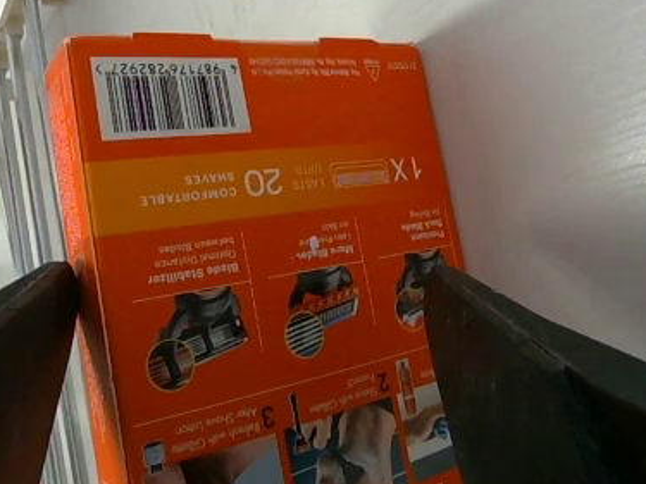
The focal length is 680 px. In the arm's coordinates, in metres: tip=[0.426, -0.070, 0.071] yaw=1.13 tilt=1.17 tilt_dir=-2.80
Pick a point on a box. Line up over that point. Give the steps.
Box: at (259, 209)
Going straight down, the gripper lands at: (442, 234)
Gap right in the image ≈ 0.003 m
Gap up in the image ≈ 0.014 m
Image right, in the arm's axes = (cos(yaw), sin(yaw)) = (cos(1.13), sin(1.13)) = (0.427, 0.904)
Image up, in the arm's axes = (-sin(yaw), cos(yaw)) = (-0.904, 0.427)
Move = gap right × image right + gap up × image up = 0.003 × (0.427, 0.904) + 0.014 × (-0.904, 0.427) = (-0.011, 0.009) m
New position = tip + move = (0.426, -0.070) + (-0.011, 0.009) = (0.415, -0.061) m
Distance to move = √((-0.011)² + 0.009²) = 0.014 m
Lined up already (within 0.02 m)? 0.014 < 0.02, so yes
